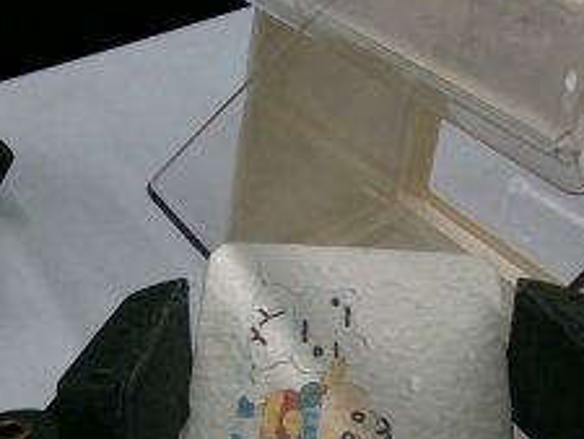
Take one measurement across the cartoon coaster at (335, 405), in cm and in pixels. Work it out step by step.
Physical span ~ 5.0 cm
Endpoints: (191, 396), (509, 417)
Span in the image = sqrt((509 - 191)**2 + (417 - 396)**2) = 319 px
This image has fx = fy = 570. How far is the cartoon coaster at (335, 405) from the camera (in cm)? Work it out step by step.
Depth = focal length * physical span / span in the image = 570 * 5.0 / 319 = 8.9 cm
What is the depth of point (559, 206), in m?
0.308
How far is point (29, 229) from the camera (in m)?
0.296
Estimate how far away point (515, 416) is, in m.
0.090
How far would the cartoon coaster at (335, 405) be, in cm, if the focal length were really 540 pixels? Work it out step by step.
Depth = focal length * physical span / span in the image = 540 * 5.0 / 319 = 8.5 cm
